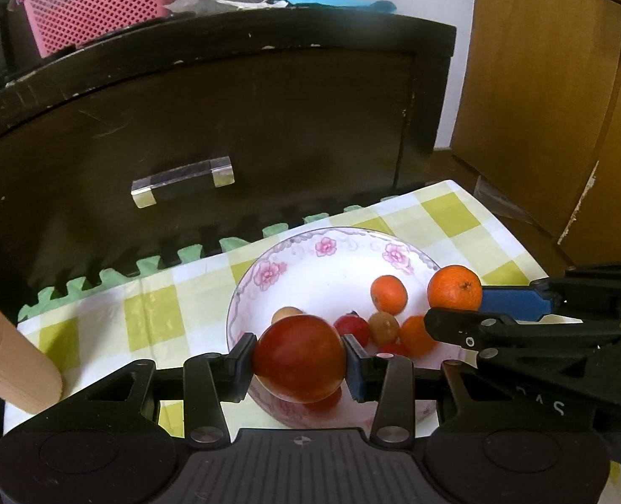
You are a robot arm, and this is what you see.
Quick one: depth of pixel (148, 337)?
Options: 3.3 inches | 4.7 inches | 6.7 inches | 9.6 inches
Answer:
9.6 inches
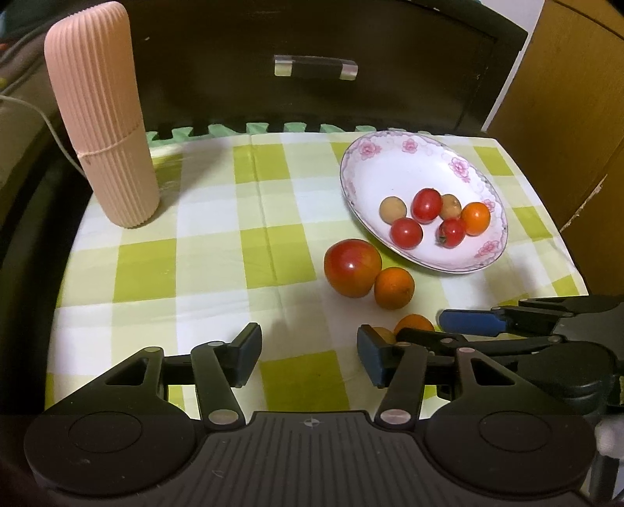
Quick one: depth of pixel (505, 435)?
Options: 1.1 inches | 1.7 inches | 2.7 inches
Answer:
1.7 inches
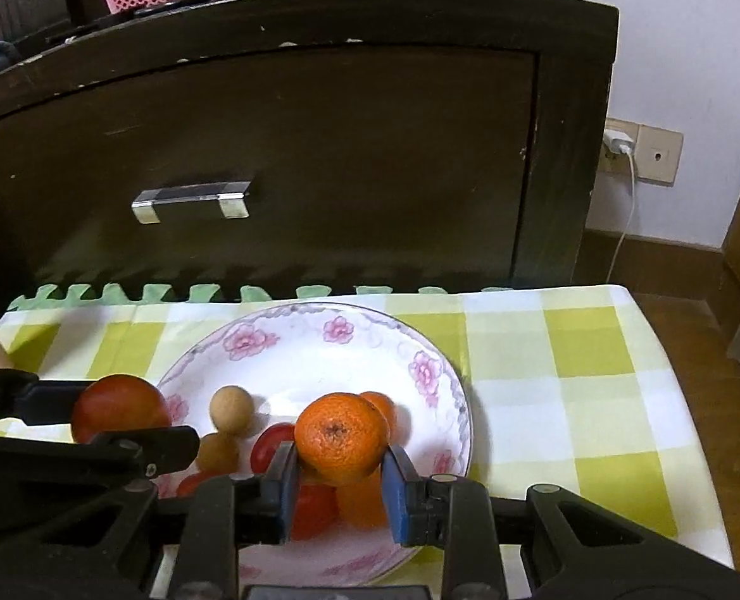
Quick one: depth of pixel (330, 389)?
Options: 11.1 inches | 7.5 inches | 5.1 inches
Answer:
11.1 inches
